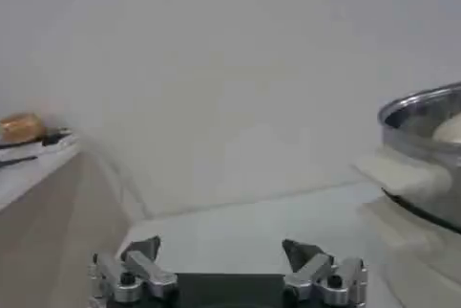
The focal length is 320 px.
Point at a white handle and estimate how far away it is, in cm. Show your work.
Position in the image: (403, 174)
Edges: (358, 159), (446, 190)
Size in pixels = √((446 - 358)² + (190 - 159)²) = 93 px
Real size ≈ 8.0 cm
Distance from the camera = focal length × real size / size in pixels = 320 × 8.0 / 93 = 27.5 cm
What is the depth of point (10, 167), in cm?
55.7
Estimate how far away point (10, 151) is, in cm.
60.1
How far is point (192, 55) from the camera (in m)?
0.610
